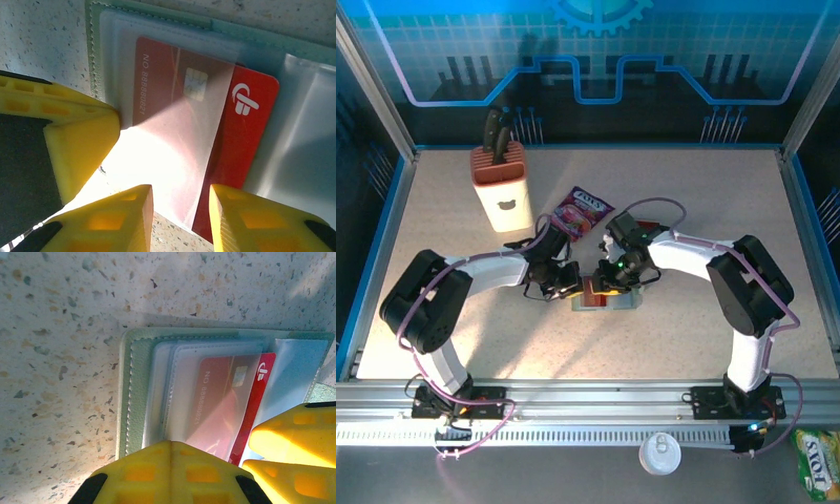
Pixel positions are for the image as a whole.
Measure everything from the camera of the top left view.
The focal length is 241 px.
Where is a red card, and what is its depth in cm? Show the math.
Pixel: (243, 135)
Edges: (212, 150), (252, 161)
Span in the image = √((252 − 212)² + (161 − 150)²) = 41 px
Actual span ≈ 1.5 cm
Distance = focal length × actual span ÷ span in the image = 241 × 1.5 ÷ 41 = 8.8 cm
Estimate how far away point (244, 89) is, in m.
0.077
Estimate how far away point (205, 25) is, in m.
0.084
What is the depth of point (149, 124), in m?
0.106
